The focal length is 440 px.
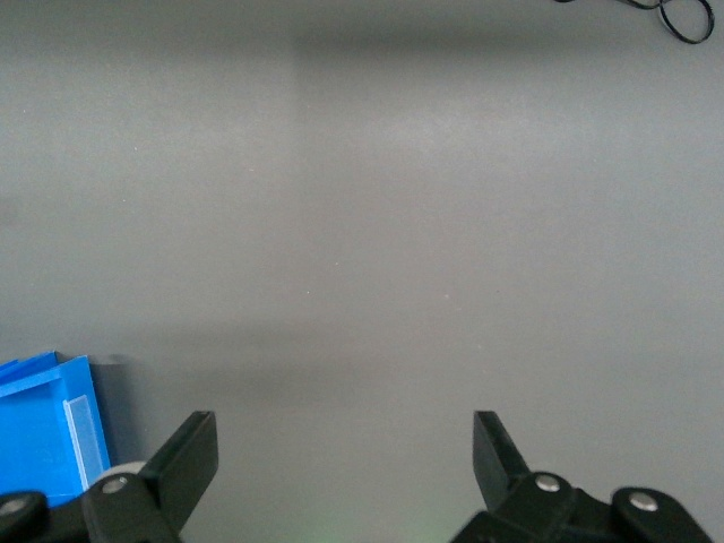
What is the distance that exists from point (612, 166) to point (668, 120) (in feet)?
0.29

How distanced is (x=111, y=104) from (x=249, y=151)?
0.19 metres

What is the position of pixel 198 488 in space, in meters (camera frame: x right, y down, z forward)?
(-0.053, 0.068, 0.137)

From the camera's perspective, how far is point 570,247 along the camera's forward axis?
1.936 ft

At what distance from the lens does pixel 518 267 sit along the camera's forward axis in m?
0.59

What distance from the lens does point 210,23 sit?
0.54 metres

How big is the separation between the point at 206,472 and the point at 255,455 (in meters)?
0.56

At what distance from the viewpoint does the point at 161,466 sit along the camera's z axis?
117 millimetres

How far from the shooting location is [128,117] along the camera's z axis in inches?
22.11

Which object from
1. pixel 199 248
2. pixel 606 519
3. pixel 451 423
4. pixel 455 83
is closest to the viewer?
pixel 606 519

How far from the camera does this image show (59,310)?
61.0 cm

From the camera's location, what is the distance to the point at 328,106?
1.832 ft

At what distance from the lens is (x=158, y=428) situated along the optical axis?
64.2cm

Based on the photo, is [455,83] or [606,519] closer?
[606,519]

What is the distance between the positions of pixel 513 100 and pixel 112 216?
0.55 meters

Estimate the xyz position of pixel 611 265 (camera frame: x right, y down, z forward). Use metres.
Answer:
(0.337, -0.011, 0.594)

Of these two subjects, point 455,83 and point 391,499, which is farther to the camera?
point 391,499

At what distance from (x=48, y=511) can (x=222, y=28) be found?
0.58 meters

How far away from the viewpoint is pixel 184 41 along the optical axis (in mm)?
544

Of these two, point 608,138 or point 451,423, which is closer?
point 608,138

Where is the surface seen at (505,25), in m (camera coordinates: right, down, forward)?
(0.174, -0.308, 0.538)

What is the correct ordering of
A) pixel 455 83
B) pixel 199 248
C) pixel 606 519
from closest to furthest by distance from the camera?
pixel 606 519, pixel 455 83, pixel 199 248

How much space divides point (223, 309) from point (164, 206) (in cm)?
15.9
